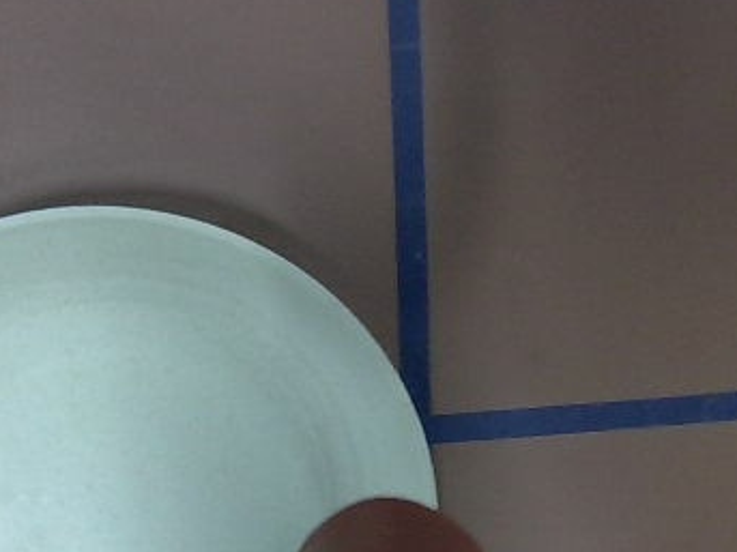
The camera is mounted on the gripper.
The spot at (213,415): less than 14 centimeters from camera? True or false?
False

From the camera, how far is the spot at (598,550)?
About 33.8 centimeters

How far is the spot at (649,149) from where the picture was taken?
About 32.5 centimeters

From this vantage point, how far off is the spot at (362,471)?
About 31.3 centimeters

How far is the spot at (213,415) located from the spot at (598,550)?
About 14.0 centimeters

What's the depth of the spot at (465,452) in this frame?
About 32.8 centimeters

